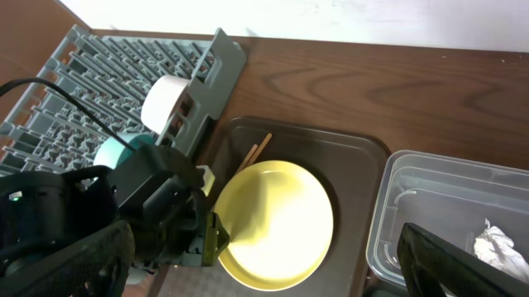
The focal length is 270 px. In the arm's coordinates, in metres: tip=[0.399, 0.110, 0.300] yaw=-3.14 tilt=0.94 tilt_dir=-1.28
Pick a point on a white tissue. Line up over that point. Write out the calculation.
White tissue: pixel (494, 252)
Spot straight below the gripper: (345, 270)
Offset right in the image ≈ 0.162 m
Offset up in the image ≈ 0.018 m
Image right, in the arm's axes = (cos(yaw), sin(yaw)) = (cos(-3.14), sin(-3.14)) = (-1.000, -0.002)
Image up, in the arm's axes = (-sin(yaw), cos(yaw)) = (0.002, -1.000)
Move = offset right × image right + offset up × image up = 0.162 × (-1.000, -0.002) + 0.018 × (0.002, -1.000) = (-0.162, -0.018) m
Goal = tip + move = (0.399, 0.110) + (-0.162, -0.018) = (0.237, 0.092) m
Length of the move = √((-0.162)² + (-0.018)²) = 0.163 m
Lined up before the move (within 0.02 m)? 0.163 ≥ 0.02, so no
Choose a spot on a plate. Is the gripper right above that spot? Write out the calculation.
Plate: pixel (273, 206)
Spot straight below the gripper: (345, 270)
Offset right in the image ≈ -0.097 m
Offset up in the image ≈ 0.091 m
Image right, in the arm's axes = (cos(yaw), sin(yaw)) = (cos(-3.14), sin(-3.14)) = (-1.000, -0.002)
Image up, in the arm's axes = (-sin(yaw), cos(yaw)) = (0.002, -1.000)
Move = offset right × image right + offset up × image up = -0.097 × (-1.000, -0.002) + 0.091 × (0.002, -1.000) = (0.097, -0.091) m
Goal = tip + move = (0.399, 0.110) + (0.097, -0.091) = (0.496, 0.019) m
Length of the move = √(0.097² + (-0.091)²) = 0.133 m
Lined up (within 0.02 m)? 0.133 ≥ 0.02, so no
